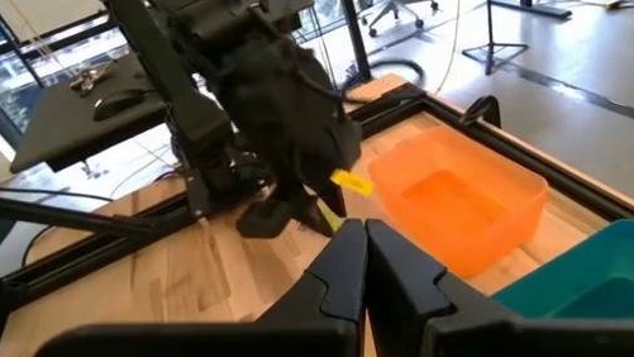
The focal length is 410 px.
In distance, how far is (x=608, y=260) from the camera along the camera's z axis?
1.229 feet

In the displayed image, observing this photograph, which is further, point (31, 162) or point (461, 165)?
point (31, 162)

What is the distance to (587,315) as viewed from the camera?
1.204 ft

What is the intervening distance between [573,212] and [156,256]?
567mm

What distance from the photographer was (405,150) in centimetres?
56.5

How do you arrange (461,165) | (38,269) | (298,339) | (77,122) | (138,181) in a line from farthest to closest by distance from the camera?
(138,181) → (77,122) → (38,269) → (461,165) → (298,339)

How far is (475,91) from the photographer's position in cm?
239.7

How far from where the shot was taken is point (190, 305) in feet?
1.732

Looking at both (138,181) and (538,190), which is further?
(138,181)

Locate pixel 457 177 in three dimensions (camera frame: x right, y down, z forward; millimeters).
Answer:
(195, -1, 562)

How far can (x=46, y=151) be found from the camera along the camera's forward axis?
36.39 inches

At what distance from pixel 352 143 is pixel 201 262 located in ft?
1.033

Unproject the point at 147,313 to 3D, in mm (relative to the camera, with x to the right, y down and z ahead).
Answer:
(-219, 174, 541)

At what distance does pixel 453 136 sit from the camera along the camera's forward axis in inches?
22.68

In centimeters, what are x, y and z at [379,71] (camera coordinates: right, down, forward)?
(45.7, -78.4, 297.1)

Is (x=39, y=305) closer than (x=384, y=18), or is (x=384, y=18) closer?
(x=39, y=305)

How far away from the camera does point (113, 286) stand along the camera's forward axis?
23.71 inches

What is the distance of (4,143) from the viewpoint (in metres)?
3.189

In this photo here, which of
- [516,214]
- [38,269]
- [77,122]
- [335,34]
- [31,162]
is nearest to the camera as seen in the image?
[516,214]

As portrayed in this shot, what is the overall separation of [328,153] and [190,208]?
358 millimetres

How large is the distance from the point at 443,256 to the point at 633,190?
150.3 centimetres

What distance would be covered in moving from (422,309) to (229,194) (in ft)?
2.019

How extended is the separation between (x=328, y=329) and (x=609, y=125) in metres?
2.261
